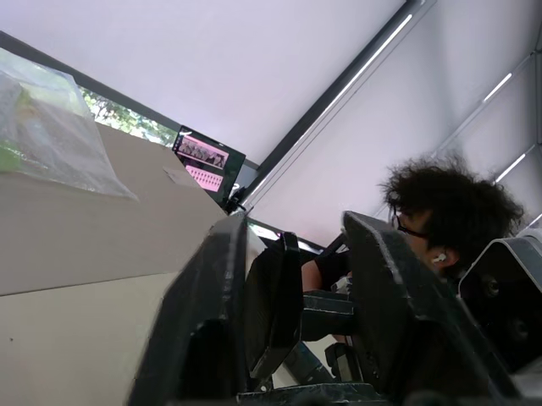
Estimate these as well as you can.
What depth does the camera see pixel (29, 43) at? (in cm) 70.0 cm.
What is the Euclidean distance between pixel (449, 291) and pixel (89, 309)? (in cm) 32.7 cm.
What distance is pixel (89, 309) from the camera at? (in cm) 30.6 cm.
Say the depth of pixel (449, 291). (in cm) 6.5 cm.
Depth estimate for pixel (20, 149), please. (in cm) 39.6 cm.
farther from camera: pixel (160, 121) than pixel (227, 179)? No.
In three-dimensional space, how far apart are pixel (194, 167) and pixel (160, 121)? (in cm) 17.4 cm.
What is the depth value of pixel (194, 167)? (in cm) 108.1 cm.
